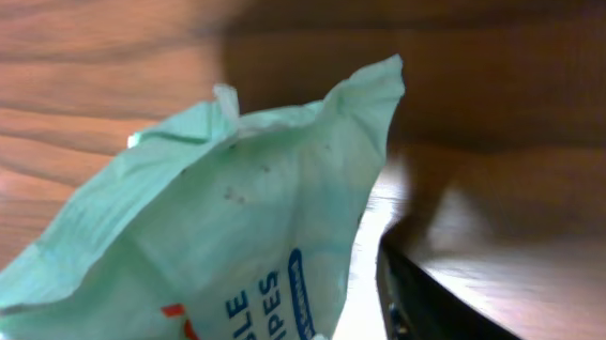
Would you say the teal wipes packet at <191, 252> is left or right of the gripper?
left

